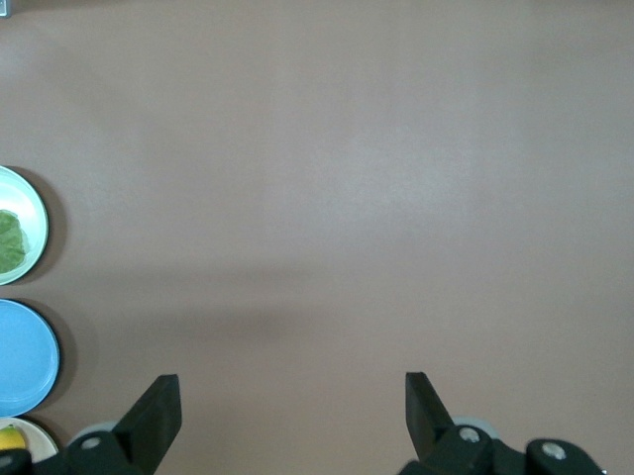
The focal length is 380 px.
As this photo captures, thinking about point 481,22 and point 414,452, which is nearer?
point 481,22

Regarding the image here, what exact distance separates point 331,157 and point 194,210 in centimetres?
23.7

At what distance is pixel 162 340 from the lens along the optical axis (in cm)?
63.7

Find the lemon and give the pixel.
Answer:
(10, 437)

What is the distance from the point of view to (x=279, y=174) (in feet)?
2.02

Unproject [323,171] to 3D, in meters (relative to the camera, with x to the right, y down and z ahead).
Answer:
(0.006, -0.108, 0.615)

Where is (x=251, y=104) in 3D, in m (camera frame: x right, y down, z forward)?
(-0.109, -0.214, 0.608)

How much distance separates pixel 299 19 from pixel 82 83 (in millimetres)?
363

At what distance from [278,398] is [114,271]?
346 mm

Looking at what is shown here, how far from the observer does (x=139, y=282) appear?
0.63m

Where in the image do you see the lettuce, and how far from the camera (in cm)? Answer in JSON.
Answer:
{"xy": [10, 243], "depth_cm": 61.5}

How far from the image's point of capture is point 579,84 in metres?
0.59

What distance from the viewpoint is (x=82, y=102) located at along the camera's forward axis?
61.3 centimetres

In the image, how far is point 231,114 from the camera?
0.61m

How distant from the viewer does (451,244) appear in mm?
618

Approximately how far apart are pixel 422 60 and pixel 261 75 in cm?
25.5

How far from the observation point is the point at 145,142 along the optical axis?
616 mm
